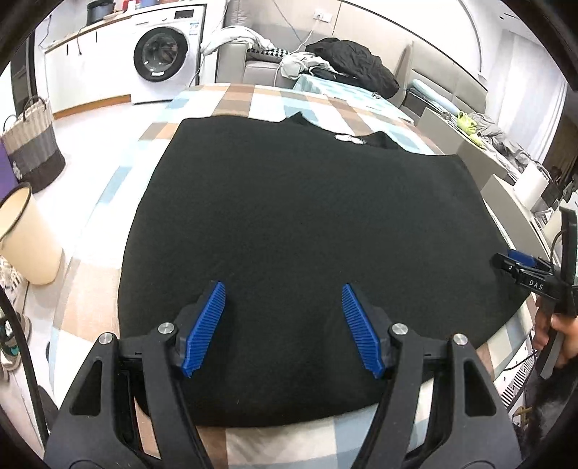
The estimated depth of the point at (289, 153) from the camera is 0.248 meters.
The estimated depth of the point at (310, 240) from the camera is 0.176 meters.
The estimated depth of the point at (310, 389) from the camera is 0.104 meters.
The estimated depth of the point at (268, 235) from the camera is 0.172 meters.
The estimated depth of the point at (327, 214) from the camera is 0.198 meters.
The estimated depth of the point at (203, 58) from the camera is 1.317 meters.
